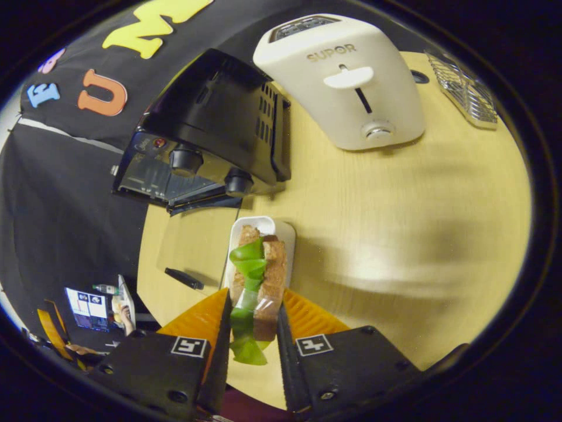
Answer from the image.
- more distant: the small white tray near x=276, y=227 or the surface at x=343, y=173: surface at x=343, y=173
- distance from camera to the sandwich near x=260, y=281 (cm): 11
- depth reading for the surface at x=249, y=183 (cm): 21
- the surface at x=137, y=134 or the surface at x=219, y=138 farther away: surface at x=219, y=138
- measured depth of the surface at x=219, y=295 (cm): 12
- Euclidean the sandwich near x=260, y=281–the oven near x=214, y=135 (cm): 15
